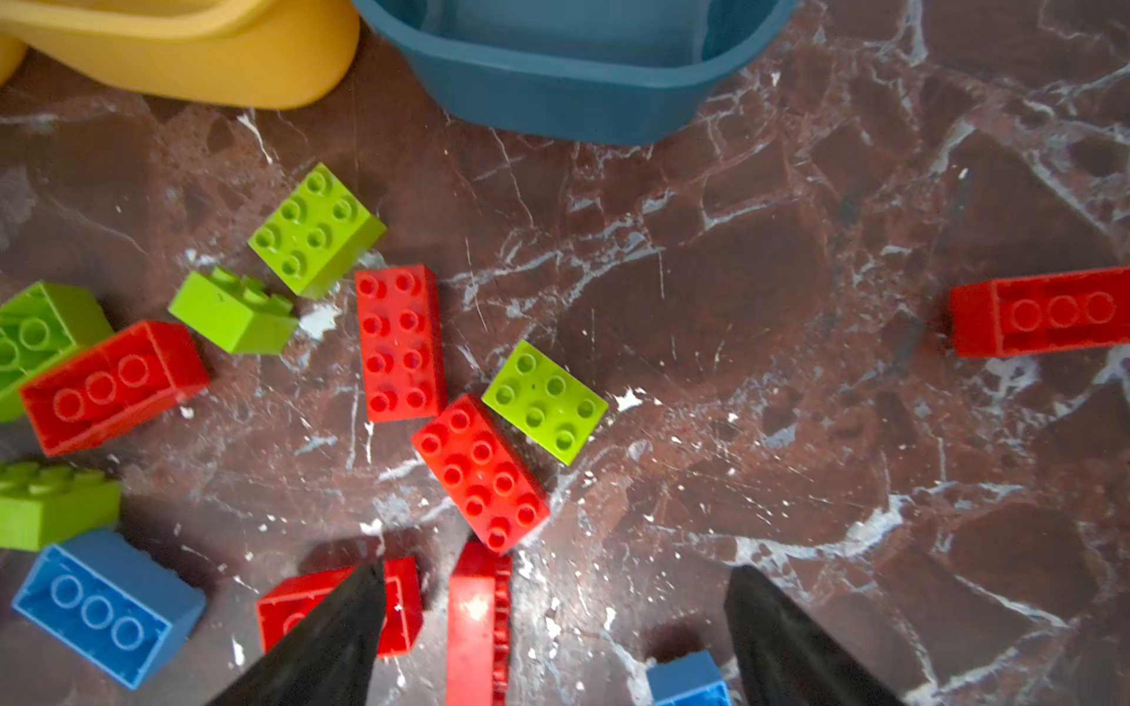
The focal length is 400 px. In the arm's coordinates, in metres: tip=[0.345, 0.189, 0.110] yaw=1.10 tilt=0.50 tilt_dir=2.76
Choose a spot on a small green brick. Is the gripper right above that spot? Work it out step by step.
Small green brick: at (539, 398)
Spot straight below the gripper: (556, 471)
Offset right in the image: about -0.007 m
Offset up in the image: about 0.036 m
Image right, in the arm's axes = (cos(yaw), sin(yaw)) = (cos(1.10), sin(1.10)) = (0.454, 0.891)
Image up, in the arm's axes = (-sin(yaw), cos(yaw)) = (-0.891, 0.454)
Move = offset right * image right + offset up * image up = -0.007 * (0.454, 0.891) + 0.036 * (-0.891, 0.454) = (-0.035, 0.010) m
Goal = tip + move = (0.345, 0.189) + (-0.035, 0.010) = (0.310, 0.199) m
Length of the move = sqrt((-0.035)^2 + 0.010^2) = 0.036 m
Lined up (within 0.02 m)? 0.036 >= 0.02, so no
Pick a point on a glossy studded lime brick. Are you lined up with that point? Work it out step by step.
Glossy studded lime brick: at (319, 231)
Spot straight below the gripper: (556, 471)
Offset right in the image: about -0.103 m
Offset up in the image: about 0.105 m
Image right, in the arm's axes = (cos(yaw), sin(yaw)) = (cos(1.10), sin(1.10)) = (0.454, 0.891)
Image up, in the arm's axes = (-sin(yaw), cos(yaw)) = (-0.891, 0.454)
Move = offset right * image right + offset up * image up = -0.103 * (0.454, 0.891) + 0.105 * (-0.891, 0.454) = (-0.140, -0.044) m
Goal = tip + move = (0.345, 0.189) + (-0.140, -0.044) = (0.205, 0.145) m
Length of the move = sqrt((-0.140)^2 + (-0.044)^2) = 0.147 m
Lined up (within 0.02 m)? 0.147 >= 0.02, so no
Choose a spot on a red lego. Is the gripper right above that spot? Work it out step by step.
Red lego: at (468, 454)
Spot straight below the gripper: (556, 471)
Offset right in the image: about -0.039 m
Offset up in the image: about 0.011 m
Image right, in the arm's axes = (cos(yaw), sin(yaw)) = (cos(1.10), sin(1.10)) = (0.454, 0.891)
Image up, in the arm's axes = (-sin(yaw), cos(yaw)) = (-0.891, 0.454)
Move = offset right * image right + offset up * image up = -0.039 * (0.454, 0.891) + 0.011 * (-0.891, 0.454) = (-0.028, -0.030) m
Goal = tip + move = (0.345, 0.189) + (-0.028, -0.030) = (0.317, 0.159) m
Length of the move = sqrt((-0.028)^2 + (-0.030)^2) = 0.041 m
Lined up (within 0.02 m)? 0.041 >= 0.02, so no
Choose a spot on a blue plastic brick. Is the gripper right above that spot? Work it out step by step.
Blue plastic brick: at (96, 594)
Spot straight below the gripper: (556, 471)
Offset right in the image: about -0.205 m
Offset up in the image: about -0.046 m
Image right, in the arm's axes = (cos(yaw), sin(yaw)) = (cos(1.10), sin(1.10)) = (0.454, 0.891)
Image up, in the arm's axes = (-sin(yaw), cos(yaw)) = (-0.891, 0.454)
Move = offset right * image right + offset up * image up = -0.205 * (0.454, 0.891) + (-0.046) * (-0.891, 0.454) = (-0.052, -0.204) m
Goal = tip + move = (0.345, 0.189) + (-0.052, -0.204) = (0.293, -0.015) m
Length of the move = sqrt((-0.052)^2 + (-0.204)^2) = 0.211 m
Lined up (within 0.02 m)? 0.211 >= 0.02, so no
